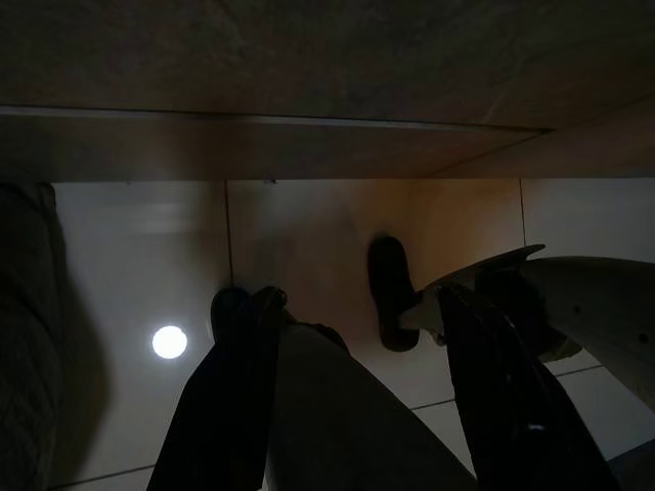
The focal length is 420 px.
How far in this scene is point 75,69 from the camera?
0.221m

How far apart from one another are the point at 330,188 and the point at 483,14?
0.475 metres

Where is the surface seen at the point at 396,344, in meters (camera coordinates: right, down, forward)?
(0.104, 0.166, 0.667)

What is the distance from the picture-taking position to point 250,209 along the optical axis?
61.7 cm

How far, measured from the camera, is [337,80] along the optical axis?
0.848ft

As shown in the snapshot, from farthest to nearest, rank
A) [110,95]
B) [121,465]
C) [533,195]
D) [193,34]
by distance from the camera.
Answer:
[533,195] → [121,465] → [110,95] → [193,34]

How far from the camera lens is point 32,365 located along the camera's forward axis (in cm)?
40.9

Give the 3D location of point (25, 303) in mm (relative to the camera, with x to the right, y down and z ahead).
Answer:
(-329, 67, 441)

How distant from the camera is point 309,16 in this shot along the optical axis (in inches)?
7.32

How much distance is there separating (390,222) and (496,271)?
0.330 m

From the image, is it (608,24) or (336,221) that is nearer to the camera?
(608,24)

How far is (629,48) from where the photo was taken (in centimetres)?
24.5

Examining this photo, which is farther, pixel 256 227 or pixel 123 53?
pixel 256 227

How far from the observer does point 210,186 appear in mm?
617

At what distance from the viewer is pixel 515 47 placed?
0.232 metres

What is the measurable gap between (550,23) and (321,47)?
0.380 feet

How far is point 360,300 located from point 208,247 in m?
0.254

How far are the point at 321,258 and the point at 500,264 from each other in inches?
12.59

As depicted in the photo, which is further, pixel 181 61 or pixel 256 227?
pixel 256 227

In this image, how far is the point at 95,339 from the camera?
1.801 feet

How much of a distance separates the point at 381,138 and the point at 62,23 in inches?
11.24

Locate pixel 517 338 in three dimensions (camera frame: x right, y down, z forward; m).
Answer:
(0.037, 0.019, 0.082)

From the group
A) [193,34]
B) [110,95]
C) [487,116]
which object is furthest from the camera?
[487,116]
